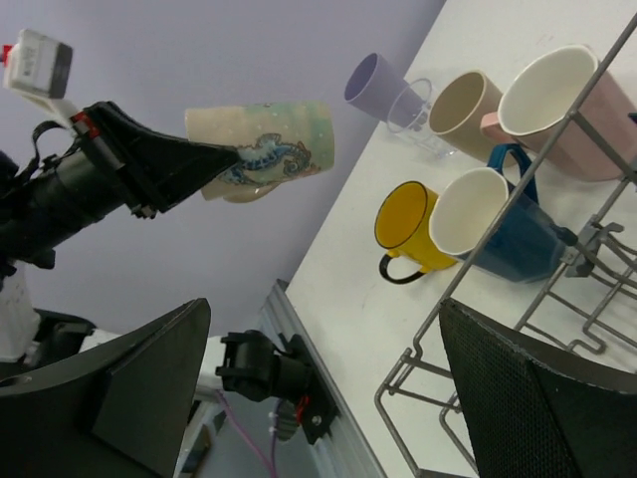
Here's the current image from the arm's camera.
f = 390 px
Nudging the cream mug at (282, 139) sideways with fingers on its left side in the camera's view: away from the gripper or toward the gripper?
toward the gripper
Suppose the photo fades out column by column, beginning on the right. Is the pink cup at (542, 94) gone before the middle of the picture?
yes
